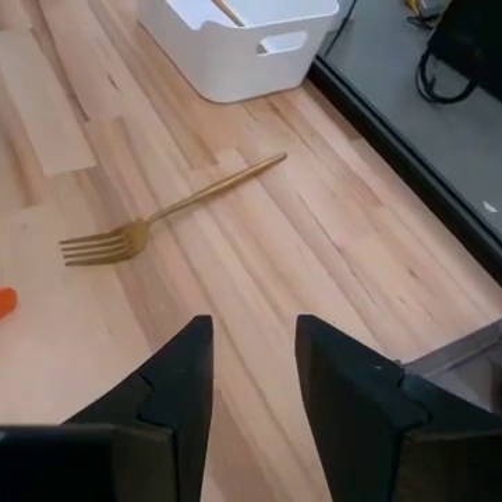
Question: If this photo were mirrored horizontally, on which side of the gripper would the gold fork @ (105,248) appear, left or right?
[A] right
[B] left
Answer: [A] right

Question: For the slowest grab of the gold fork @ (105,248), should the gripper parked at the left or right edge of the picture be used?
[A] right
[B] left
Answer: [A] right

